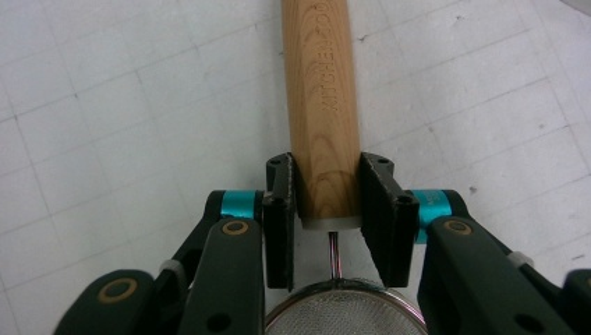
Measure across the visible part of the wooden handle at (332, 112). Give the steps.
Physical span: about 1.9 cm
Edges: (290, 116), (355, 111)
Apparent span = sqrt((355 - 290)^2 + (116 - 111)^2) = 65 px
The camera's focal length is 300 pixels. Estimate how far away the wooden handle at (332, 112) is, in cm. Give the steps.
Distance from the camera = focal length * physical span / apparent span = 300 * 1.9 / 65 = 8.8 cm
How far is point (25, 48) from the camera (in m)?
0.11
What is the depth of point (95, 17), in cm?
11.3
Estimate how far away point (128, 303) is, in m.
0.04
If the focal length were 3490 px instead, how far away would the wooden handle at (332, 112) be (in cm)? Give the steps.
Distance from the camera = focal length * physical span / apparent span = 3490 * 1.9 / 65 = 102.0 cm
